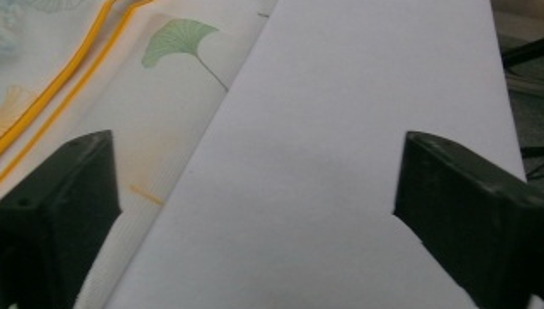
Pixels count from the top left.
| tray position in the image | no tray visible |
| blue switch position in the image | not visible |
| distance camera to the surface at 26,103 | 18.9 cm |
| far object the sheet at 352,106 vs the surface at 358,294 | the sheet at 352,106 |
